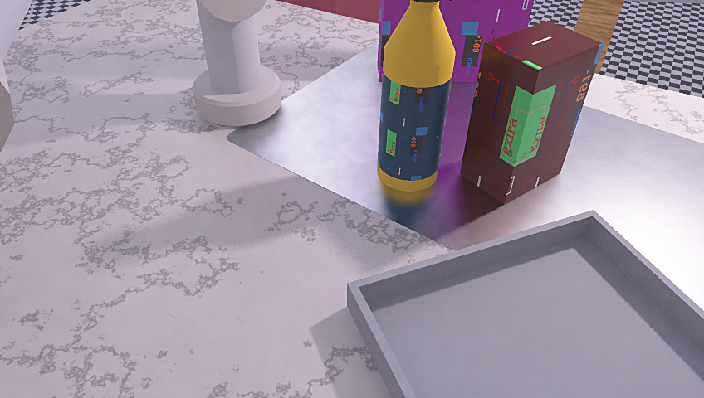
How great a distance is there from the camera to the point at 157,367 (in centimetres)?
42.6

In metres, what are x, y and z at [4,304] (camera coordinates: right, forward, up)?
(-0.298, 0.469, -0.091)

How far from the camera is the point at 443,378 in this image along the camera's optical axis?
0.419 meters

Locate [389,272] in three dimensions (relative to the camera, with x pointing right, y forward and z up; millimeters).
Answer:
(32, 463, -62)

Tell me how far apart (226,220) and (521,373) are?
0.311 metres

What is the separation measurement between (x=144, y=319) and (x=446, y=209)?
0.308 m

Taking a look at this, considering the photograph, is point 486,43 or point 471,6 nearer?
point 486,43

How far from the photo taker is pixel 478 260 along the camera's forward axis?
1.623 feet

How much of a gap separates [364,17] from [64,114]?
1.615m

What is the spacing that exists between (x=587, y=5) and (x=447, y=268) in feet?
7.915

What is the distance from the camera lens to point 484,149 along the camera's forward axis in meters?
0.569

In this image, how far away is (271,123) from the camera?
0.687 metres

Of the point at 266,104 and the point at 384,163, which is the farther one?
the point at 266,104

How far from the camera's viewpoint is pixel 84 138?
657 mm

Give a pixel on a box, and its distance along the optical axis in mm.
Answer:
[526, 108], 502 mm

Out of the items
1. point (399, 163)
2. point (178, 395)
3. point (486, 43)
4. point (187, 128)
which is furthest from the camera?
point (187, 128)

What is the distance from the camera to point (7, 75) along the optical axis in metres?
0.772

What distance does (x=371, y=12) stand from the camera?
85.64 inches
